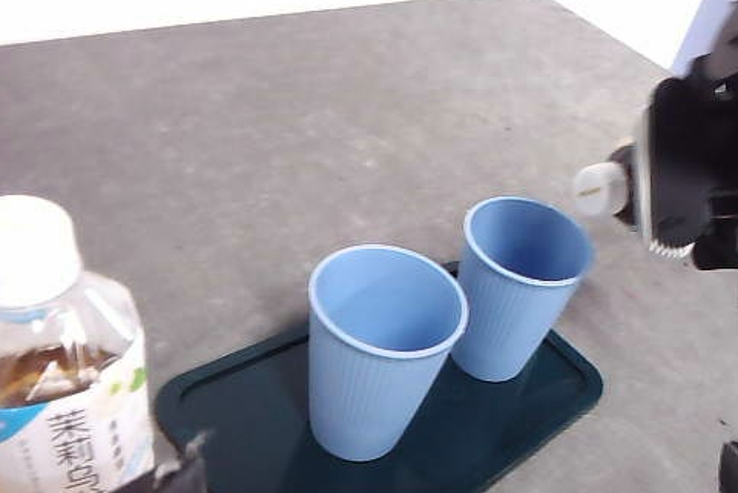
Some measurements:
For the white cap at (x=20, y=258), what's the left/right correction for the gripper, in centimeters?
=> 12.2 centimeters to the left, roughly.
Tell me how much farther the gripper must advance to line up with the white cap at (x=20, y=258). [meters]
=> 0.079 meters.
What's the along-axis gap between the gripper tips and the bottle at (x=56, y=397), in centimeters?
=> I'd say 8.2 centimeters.
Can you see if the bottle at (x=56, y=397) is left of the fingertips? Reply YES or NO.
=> YES.
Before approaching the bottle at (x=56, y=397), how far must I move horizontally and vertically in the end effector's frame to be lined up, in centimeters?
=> It's 12.4 centimeters to the left and 3.1 centimeters down.
